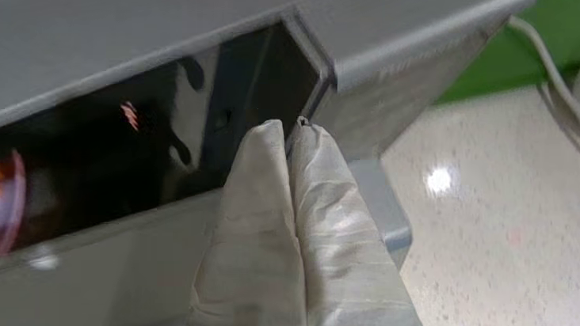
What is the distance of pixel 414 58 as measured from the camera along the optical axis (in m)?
0.181

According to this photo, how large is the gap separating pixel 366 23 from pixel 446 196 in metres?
0.339

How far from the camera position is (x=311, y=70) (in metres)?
0.169

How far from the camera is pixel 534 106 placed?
546mm

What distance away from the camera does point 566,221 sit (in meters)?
0.503

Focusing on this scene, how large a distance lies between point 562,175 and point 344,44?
43.0cm

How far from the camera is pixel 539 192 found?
508 mm

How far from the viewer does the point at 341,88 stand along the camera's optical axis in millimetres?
170

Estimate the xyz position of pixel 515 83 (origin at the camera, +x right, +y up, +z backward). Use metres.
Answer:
(0.224, 0.080, -0.536)

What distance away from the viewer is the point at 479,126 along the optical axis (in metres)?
0.523

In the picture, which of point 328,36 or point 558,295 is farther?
point 558,295

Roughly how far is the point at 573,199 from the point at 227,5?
0.458 meters

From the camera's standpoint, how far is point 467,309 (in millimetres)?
445

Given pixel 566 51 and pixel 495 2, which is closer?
pixel 495 2

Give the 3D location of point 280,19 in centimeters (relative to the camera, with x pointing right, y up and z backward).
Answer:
(-0.4, 4.8, -17.2)

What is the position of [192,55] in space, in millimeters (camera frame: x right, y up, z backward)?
(-32, 35, -164)

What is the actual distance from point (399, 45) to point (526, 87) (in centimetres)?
43.4

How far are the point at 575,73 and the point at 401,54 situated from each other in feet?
1.496

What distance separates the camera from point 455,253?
463 mm

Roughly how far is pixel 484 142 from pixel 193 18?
16.37 inches
